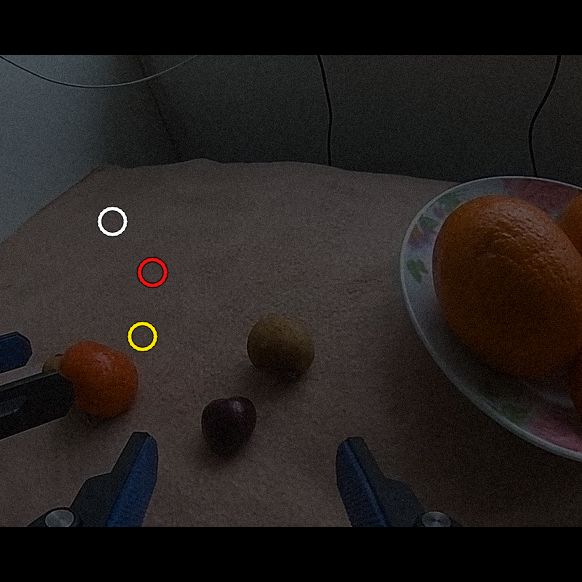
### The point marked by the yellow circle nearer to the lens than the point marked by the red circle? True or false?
true

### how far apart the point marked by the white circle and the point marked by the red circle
0.113 m

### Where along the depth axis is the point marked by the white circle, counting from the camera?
0.334 m

